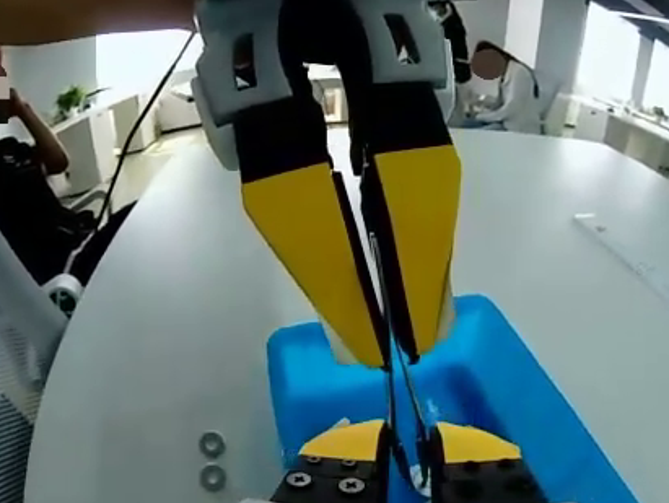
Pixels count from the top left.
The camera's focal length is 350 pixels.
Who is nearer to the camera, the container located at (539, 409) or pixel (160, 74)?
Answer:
container located at (539, 409)
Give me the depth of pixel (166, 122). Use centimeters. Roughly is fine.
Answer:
391
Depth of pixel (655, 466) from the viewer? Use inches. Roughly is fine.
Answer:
4
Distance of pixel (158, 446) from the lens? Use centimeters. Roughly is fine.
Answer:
16
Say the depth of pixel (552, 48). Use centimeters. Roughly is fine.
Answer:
286
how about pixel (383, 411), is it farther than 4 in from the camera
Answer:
Yes.
